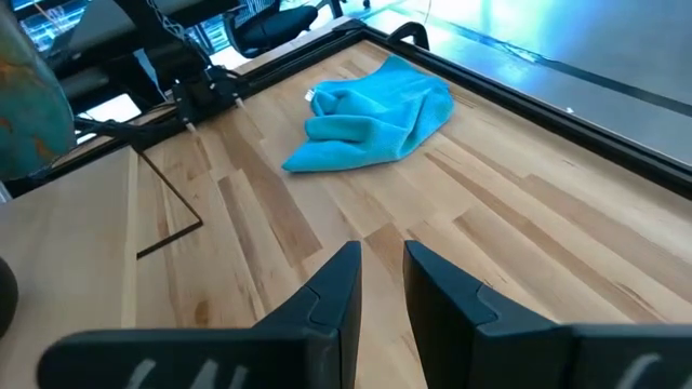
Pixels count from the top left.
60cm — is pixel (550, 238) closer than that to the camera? yes
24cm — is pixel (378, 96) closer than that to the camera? no
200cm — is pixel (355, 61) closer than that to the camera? yes
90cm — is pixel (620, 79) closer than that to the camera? no
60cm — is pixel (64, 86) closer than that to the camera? no
